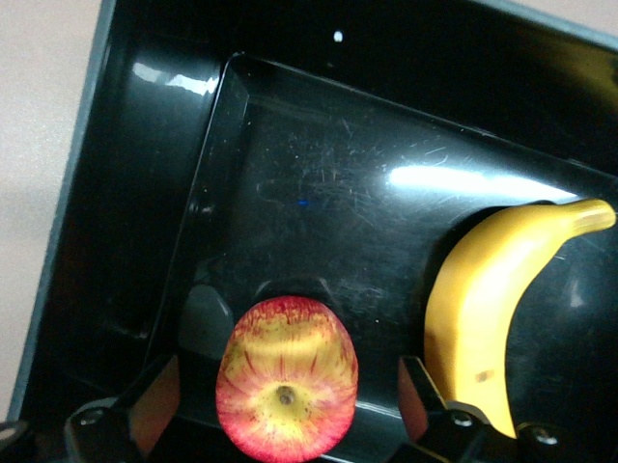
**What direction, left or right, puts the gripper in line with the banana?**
right

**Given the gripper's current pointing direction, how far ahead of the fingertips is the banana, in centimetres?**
2.5 cm

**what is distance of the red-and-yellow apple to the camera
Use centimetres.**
15.8 cm

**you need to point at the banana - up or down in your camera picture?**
up

